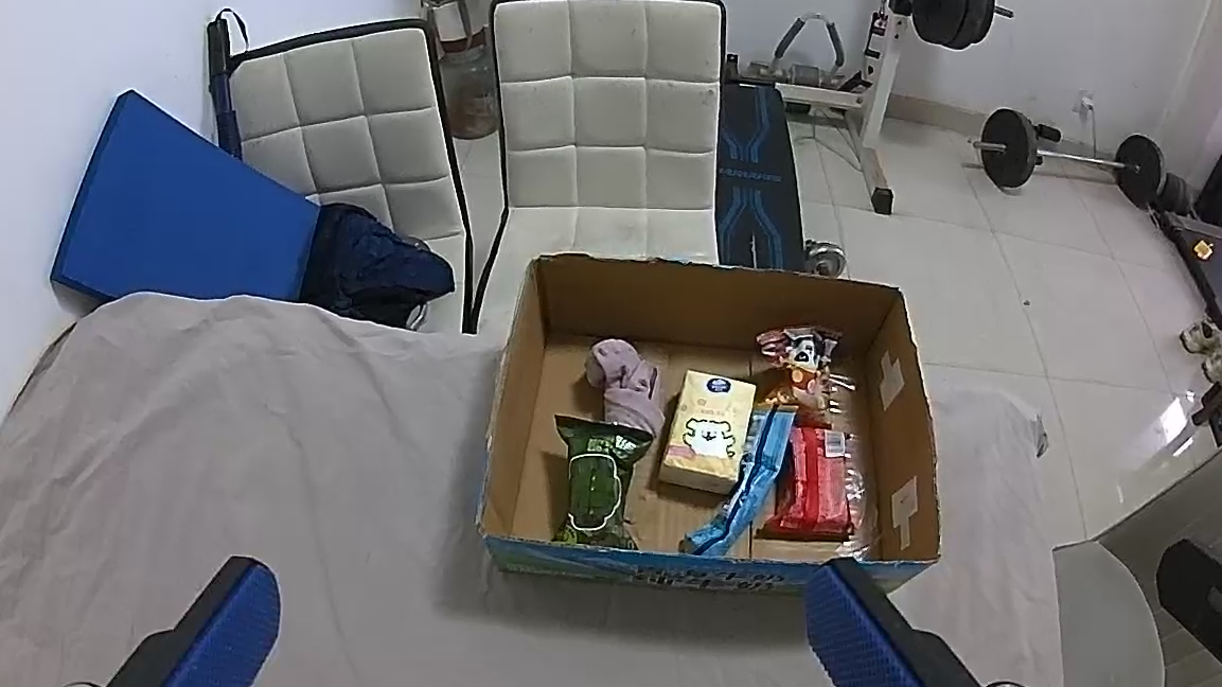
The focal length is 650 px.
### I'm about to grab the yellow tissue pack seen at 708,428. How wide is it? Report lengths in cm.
6.6 cm.

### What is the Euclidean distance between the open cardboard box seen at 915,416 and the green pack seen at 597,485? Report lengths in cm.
26.8 cm.

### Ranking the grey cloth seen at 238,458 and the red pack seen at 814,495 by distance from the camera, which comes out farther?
The grey cloth.

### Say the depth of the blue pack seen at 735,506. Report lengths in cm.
50.2 cm.

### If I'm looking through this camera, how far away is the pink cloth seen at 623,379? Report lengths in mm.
554 mm.

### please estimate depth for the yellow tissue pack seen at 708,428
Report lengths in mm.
527 mm.

